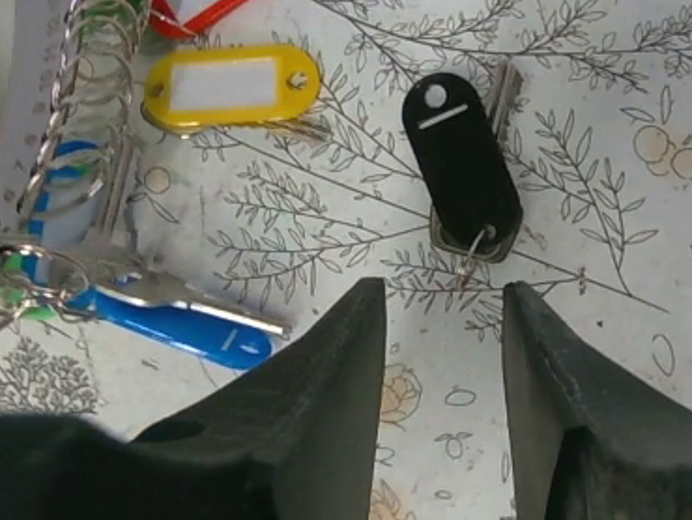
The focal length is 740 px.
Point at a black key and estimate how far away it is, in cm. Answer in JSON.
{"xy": [462, 158], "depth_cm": 19.2}
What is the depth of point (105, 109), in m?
0.20
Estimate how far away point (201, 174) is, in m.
0.21
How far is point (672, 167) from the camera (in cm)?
18.7
